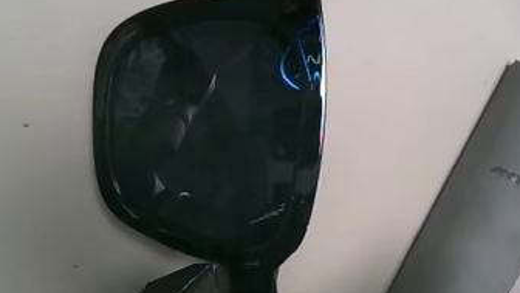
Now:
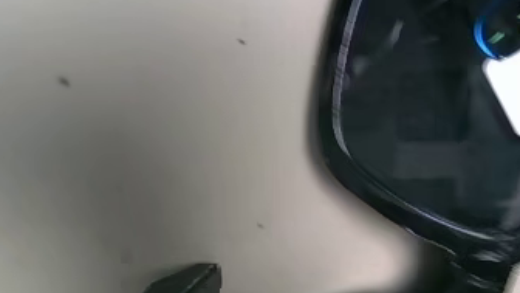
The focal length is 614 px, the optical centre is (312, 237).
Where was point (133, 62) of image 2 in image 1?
out of view
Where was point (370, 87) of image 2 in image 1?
[136, 145]
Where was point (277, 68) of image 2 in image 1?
[56, 142]
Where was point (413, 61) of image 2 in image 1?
[166, 120]
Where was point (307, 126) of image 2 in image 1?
[92, 182]
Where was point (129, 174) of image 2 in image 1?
out of view
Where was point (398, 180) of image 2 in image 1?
[173, 214]
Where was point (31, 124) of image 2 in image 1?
out of view
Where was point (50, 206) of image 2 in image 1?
out of view
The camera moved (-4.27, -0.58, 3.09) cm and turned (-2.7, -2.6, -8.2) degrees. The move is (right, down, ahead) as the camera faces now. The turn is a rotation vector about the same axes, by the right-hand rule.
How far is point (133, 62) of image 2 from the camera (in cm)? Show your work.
In image 1: out of view, so can't triangulate
Depth by eye ~ 10.4 cm
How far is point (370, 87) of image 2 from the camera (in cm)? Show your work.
In image 1: (136, 145)
Lens distortion: small
Without the rotation = (136, 145) rotated by (2.7, 2.6, 8.2) degrees = (181, 94)
Parallax in x = 181 - 370 = -189 px
Pixels from centre = 181 - 312 = -131 px
Depth = (focal length * move right - pixels from centre * move ahead) / parallax = (614 * (-4.27) - (-131) * 3.09) / (-189) = (-2621.78 - (-404.79)) / (-189) = -2216.99 / (-189) = 11.7 cm
